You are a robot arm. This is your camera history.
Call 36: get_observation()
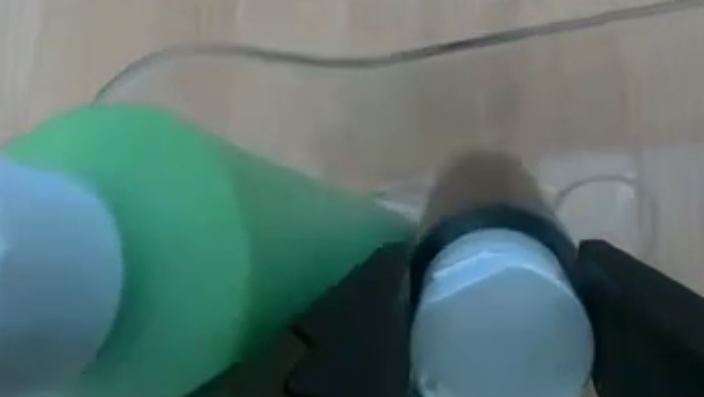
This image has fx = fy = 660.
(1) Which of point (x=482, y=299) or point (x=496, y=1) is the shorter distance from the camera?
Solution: point (x=482, y=299)
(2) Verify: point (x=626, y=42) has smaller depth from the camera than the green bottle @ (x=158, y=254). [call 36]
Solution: nope
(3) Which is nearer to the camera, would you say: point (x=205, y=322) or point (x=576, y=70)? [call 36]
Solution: point (x=205, y=322)
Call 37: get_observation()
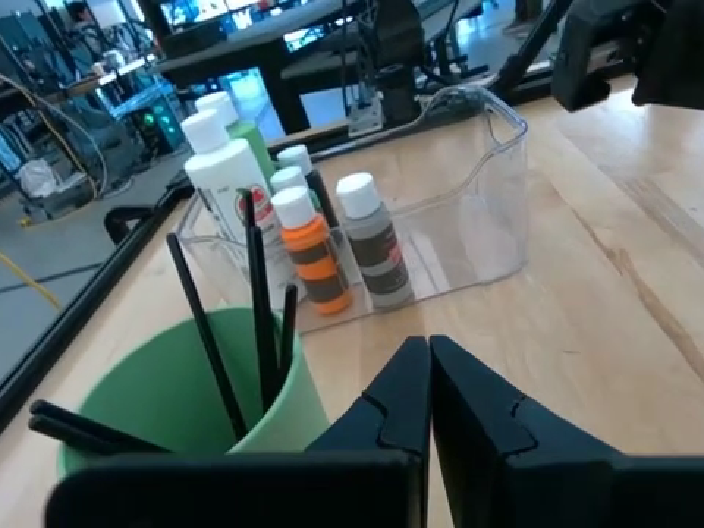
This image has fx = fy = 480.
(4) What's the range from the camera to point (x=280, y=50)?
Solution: 111.1 cm
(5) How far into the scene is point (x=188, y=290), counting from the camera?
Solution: 20.3 cm
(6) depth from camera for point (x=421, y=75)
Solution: 69.4 cm
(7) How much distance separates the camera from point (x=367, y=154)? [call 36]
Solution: 22.6 cm
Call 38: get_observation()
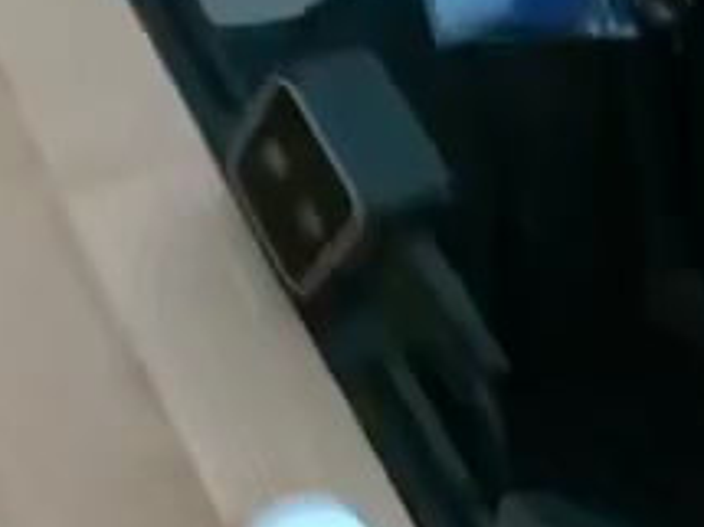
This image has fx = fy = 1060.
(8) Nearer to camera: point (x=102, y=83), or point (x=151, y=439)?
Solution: point (x=151, y=439)
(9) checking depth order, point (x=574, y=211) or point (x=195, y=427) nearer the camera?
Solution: point (x=195, y=427)
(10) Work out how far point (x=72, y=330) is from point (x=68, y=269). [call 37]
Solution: 301.7 cm
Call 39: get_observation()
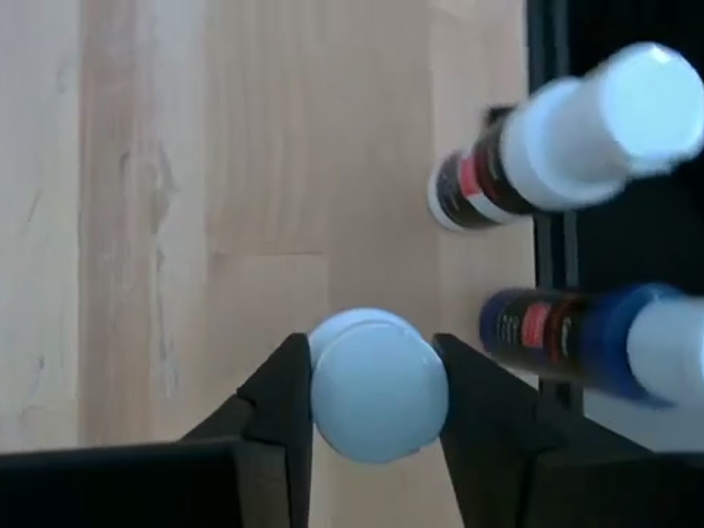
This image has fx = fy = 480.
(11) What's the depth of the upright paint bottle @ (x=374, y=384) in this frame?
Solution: 8.7 cm
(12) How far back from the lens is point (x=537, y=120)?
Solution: 12.3 cm
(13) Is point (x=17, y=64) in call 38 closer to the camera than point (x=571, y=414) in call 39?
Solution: nope
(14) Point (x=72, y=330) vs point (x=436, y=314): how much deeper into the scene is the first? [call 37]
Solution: 14.4 cm
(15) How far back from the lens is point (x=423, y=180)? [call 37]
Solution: 54.5 cm
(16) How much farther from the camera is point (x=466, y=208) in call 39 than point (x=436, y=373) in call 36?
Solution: 7.3 cm
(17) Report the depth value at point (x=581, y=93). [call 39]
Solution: 11.3 cm
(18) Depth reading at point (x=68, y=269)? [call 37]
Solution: 310.5 cm
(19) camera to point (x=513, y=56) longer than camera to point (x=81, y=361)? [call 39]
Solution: yep
